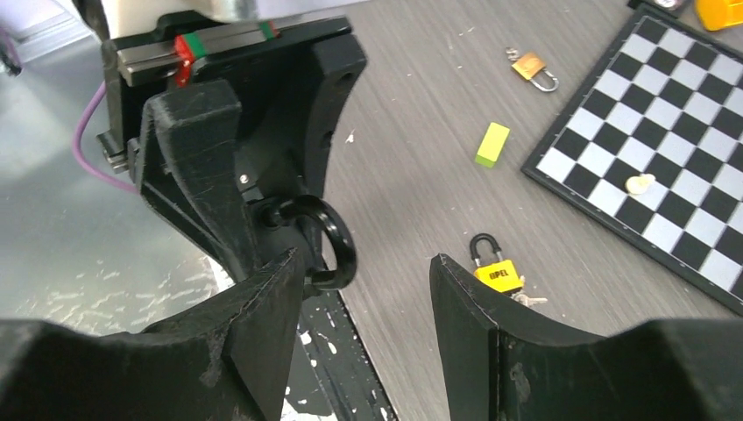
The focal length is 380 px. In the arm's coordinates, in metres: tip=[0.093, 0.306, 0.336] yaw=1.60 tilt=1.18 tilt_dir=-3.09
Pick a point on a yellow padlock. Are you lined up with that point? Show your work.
Yellow padlock: at (496, 275)
Spot straight below the gripper: (365, 254)
Offset right in the image ~ 0.126 m
Offset up in the image ~ 0.027 m (measured in the arm's xy plane; from this camera angle, the point appears below the landing spot)
Image right, in the arm's axes = (cos(yaw), sin(yaw)) = (cos(1.60), sin(1.60)) = (-0.029, 1.000)
Image up, in the arm's axes = (-sin(yaw), cos(yaw)) = (-1.000, -0.029)
Move = offset right * image right + offset up * image up = 0.126 * (-0.029, 1.000) + 0.027 * (-1.000, -0.029) = (-0.031, 0.125) m
Goal = tip + move = (0.093, 0.306) + (-0.031, 0.125) = (0.062, 0.431) m
Length of the move = sqrt((-0.031)**2 + 0.125**2) = 0.129 m
Lined up (within 0.02 m)? 0.129 >= 0.02, so no
